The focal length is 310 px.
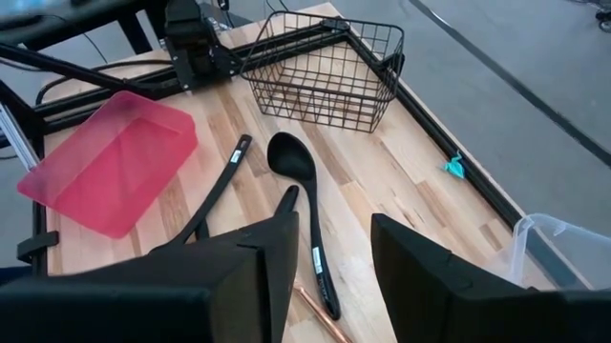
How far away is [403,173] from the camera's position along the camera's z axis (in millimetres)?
593

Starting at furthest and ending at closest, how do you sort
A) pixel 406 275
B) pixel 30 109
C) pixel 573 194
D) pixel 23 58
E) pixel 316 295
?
1. pixel 573 194
2. pixel 30 109
3. pixel 23 58
4. pixel 316 295
5. pixel 406 275

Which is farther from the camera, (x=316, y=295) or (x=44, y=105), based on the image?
(x=44, y=105)

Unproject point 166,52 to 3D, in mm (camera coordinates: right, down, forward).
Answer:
(-352, -305, 784)

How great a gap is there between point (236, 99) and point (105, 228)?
0.364 metres

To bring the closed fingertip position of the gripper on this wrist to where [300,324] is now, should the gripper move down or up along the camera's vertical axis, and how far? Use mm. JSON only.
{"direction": "down", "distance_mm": 204}

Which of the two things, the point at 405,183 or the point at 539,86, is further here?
the point at 539,86

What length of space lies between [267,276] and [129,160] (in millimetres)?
645

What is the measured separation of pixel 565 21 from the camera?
2.328m

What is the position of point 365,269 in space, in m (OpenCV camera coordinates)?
(0.096, 0.154, 0.497)

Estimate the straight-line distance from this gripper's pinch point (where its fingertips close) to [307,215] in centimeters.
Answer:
44.1

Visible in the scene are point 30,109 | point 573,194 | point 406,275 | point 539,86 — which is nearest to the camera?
point 406,275

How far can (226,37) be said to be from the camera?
0.811 m

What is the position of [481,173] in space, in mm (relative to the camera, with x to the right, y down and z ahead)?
(327, 2, 573)

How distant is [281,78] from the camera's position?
73.7 centimetres

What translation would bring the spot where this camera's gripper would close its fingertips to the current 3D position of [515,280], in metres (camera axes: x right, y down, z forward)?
(0.228, 0.104, 0.242)

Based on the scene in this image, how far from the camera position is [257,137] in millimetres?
640

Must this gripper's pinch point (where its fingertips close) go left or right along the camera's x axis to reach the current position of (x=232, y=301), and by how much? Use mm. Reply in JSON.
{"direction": "left", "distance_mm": 21}

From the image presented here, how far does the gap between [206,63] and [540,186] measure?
169.8 cm

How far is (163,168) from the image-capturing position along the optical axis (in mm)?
564

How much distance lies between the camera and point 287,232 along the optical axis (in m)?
0.087

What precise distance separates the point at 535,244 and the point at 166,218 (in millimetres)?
621

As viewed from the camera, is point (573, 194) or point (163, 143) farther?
point (573, 194)

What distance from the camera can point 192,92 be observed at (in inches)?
27.99

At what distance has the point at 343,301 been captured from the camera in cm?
47.2

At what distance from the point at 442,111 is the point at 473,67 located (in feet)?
1.653

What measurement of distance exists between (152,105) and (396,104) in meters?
0.514
